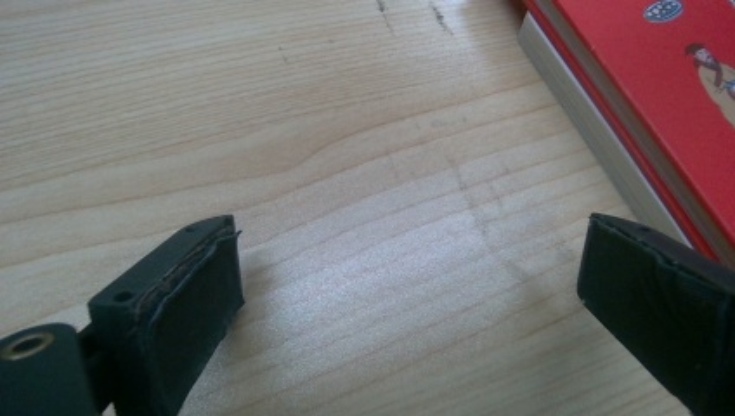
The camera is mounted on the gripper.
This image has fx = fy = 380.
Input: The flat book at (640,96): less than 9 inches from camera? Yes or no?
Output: yes
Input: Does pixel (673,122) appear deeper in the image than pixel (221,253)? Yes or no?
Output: yes
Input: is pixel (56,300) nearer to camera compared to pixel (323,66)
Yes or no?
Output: yes
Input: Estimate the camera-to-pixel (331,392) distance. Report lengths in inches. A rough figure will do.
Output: 4 inches
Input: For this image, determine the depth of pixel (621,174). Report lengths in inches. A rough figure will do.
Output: 5 inches
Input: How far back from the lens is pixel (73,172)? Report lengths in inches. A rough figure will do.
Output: 5 inches
